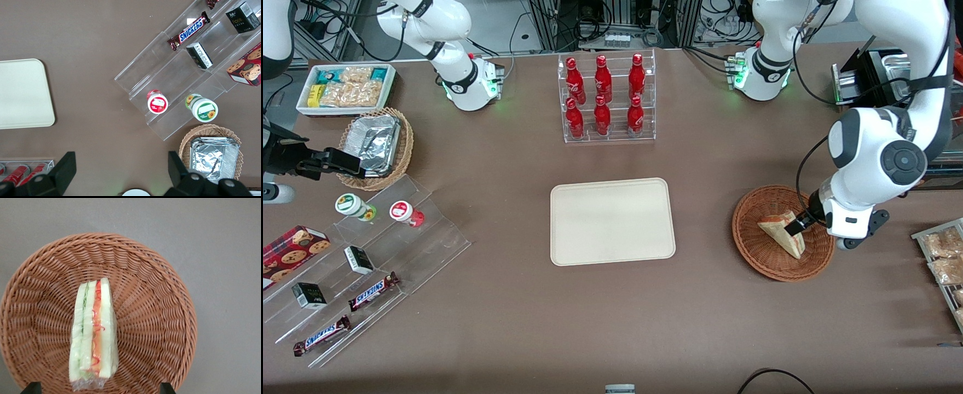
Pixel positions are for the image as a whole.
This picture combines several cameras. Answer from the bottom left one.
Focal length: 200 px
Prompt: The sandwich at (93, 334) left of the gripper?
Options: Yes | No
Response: Yes

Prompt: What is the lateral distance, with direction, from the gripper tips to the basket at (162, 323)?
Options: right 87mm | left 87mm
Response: right 87mm

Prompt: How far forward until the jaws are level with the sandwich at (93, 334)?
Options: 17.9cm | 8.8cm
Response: 8.8cm

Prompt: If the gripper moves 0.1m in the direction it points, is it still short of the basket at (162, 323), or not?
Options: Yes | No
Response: Yes

